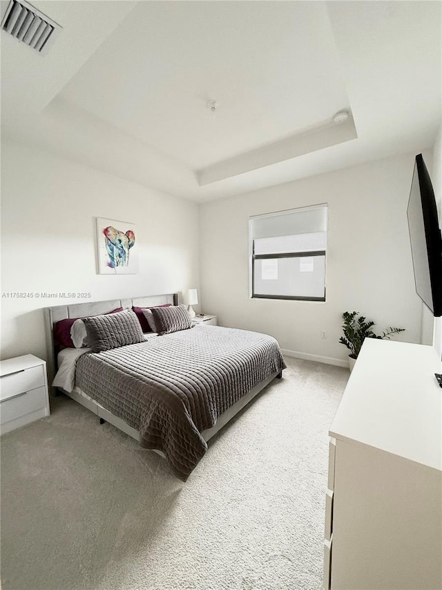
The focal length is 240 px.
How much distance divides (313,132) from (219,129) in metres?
1.00

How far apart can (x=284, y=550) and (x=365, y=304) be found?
2.66m

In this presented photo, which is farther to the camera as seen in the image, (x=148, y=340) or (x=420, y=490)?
(x=148, y=340)

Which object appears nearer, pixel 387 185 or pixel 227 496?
pixel 227 496

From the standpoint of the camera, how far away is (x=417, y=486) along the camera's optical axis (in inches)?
27.4

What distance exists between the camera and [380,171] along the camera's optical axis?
2848 millimetres

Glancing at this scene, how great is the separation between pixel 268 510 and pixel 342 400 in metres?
0.89

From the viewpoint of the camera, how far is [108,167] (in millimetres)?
2975

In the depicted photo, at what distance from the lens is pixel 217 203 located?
168 inches

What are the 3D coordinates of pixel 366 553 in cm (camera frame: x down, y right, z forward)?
(84, 48, 79)

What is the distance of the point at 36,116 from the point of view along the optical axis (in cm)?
204

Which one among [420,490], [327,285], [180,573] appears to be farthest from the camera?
[327,285]

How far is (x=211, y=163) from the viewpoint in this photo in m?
3.32

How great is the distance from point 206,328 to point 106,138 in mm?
2448

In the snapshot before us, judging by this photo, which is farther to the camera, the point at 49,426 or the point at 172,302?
the point at 172,302

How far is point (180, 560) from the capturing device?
1137mm

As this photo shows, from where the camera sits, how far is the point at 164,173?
126 inches

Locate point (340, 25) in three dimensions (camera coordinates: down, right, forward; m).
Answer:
(-1.41, 0.62, 1.26)

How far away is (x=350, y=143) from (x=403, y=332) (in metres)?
2.17

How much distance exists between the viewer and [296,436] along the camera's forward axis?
6.46ft

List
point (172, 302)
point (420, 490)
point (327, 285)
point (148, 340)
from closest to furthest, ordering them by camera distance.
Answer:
point (420, 490)
point (148, 340)
point (327, 285)
point (172, 302)

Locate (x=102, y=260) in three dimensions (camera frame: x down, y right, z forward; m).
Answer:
(-0.44, -1.51, 3.09)

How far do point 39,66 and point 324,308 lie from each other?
3.57 m
